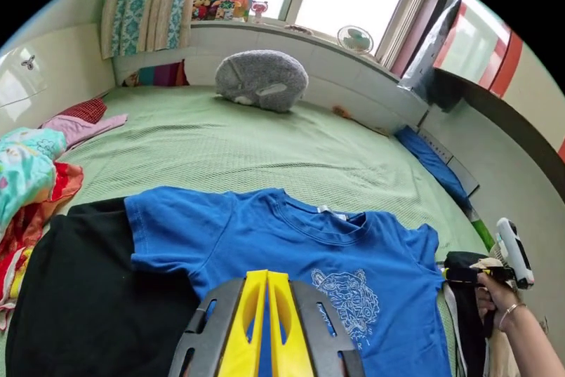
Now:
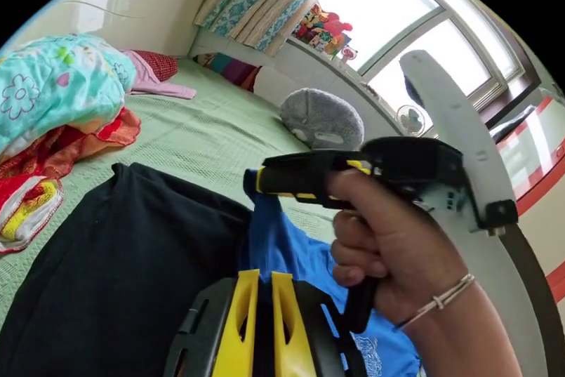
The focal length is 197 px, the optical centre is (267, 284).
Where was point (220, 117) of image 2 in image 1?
[151, 125]
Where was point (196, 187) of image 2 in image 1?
[115, 200]
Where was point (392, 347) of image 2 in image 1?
[397, 275]
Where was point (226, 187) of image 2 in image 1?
[158, 184]
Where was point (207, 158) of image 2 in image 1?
[140, 168]
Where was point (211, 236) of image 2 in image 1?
[122, 232]
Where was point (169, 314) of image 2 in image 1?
[93, 301]
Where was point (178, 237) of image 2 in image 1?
[99, 245]
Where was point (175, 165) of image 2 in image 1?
[114, 188]
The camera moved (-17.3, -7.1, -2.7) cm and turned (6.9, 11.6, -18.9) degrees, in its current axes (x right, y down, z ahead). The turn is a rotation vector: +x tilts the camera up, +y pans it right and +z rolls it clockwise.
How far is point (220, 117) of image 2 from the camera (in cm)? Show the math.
Same point in image 1: (151, 125)
Lens distortion: too large to triangulate
Depth: about 58.2 cm
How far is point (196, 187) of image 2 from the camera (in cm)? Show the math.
Same point in image 1: (115, 200)
Lens distortion: too large to triangulate
Depth: about 29.0 cm
